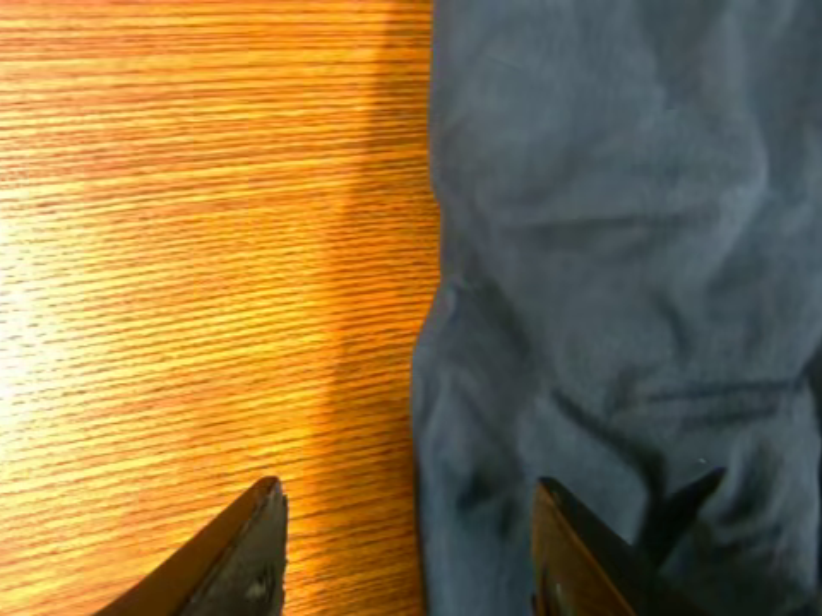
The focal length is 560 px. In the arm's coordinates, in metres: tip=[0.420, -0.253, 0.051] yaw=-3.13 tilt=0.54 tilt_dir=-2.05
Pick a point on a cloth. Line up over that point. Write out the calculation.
Cloth: pixel (692, 325)
Where the gripper would land: (351, 432)
Offset right in the picture ≈ 0.108 m
Offset up in the picture ≈ 0.031 m
Picture right, in the arm's axes = (cos(yaw), sin(yaw)) = (cos(-3.13), sin(-3.13)) = (-1.000, -0.012)
Picture up, in the arm's axes = (-sin(yaw), cos(yaw)) = (0.012, -1.000)
Move = offset right × picture right + offset up × picture up = 0.108 × (-1.000, -0.012) + 0.031 × (0.012, -1.000) = (-0.108, -0.032) m
Goal = tip + move = (0.420, -0.253) + (-0.108, -0.032) = (0.312, -0.285) m
Distance to move = √((-0.108)² + (-0.032)²) = 0.113 m
Lined up before moving (within 0.02 m)? 0.113 ≥ 0.02, so no
